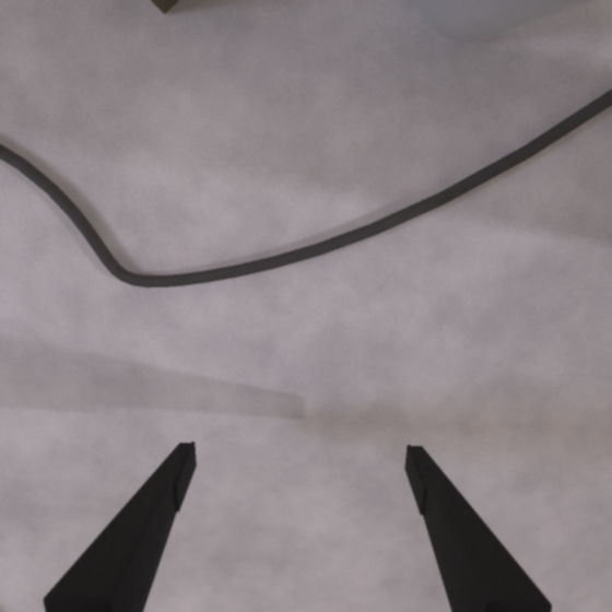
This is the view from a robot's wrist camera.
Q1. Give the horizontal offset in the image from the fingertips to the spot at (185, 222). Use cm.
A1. left: 4.9 cm

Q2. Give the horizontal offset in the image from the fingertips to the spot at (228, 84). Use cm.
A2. left: 2.8 cm

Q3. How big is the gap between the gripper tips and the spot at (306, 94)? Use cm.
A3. around 14.7 cm

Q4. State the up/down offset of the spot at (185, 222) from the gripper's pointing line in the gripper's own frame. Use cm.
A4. up: 9.6 cm

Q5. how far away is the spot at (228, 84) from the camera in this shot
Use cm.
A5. around 16.3 cm

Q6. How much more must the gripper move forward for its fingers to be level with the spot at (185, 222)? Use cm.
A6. around 2.8 cm

